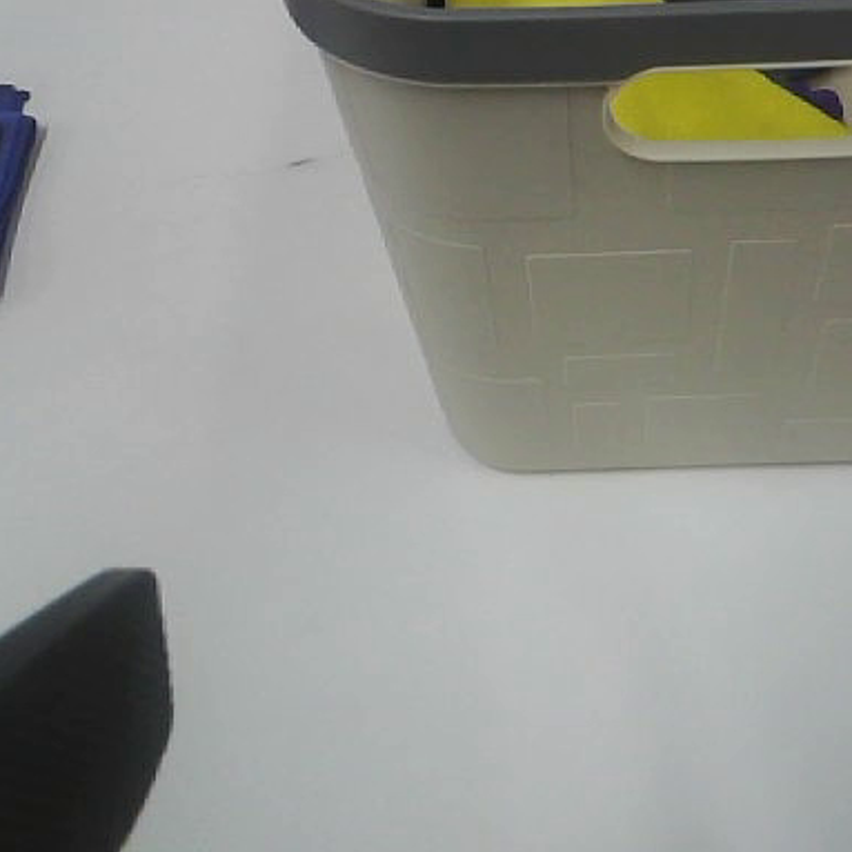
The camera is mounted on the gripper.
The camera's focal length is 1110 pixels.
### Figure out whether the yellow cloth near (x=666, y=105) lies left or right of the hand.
It's right for the yellow cloth near (x=666, y=105).

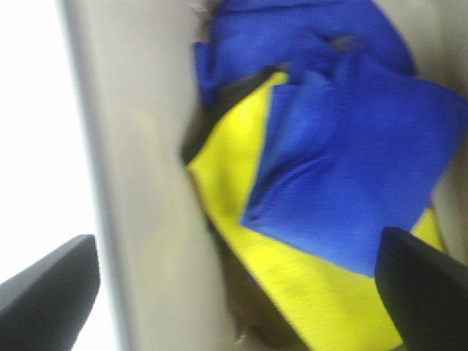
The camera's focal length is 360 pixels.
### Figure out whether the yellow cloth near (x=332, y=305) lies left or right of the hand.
It's right for the yellow cloth near (x=332, y=305).

